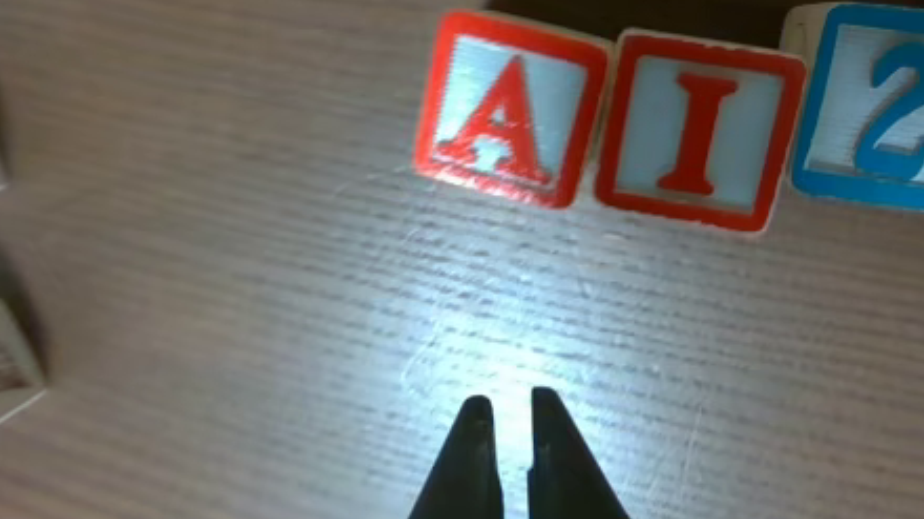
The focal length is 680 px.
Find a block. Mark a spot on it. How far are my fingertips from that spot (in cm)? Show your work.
Where the fingertips would meet: pixel (492, 453), depth ~ 9.5 cm
Block: pixel (922, 70), depth ~ 10.1 cm
Ahead = object depth - fingertip depth = 10.1 - 9.5 = 0.6 cm
Right of the fingertips ~ 6.4 cm
Down from the fingertips ~ -5.5 cm
Total distance = sqrt(ahead**2 + right**2 + down**2) = sqrt(0.6**2 + 6.4**2 + (-5.5)**2) = 8.5 cm
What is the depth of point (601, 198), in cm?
11.5
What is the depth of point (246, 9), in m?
0.15
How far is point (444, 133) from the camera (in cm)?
11.8
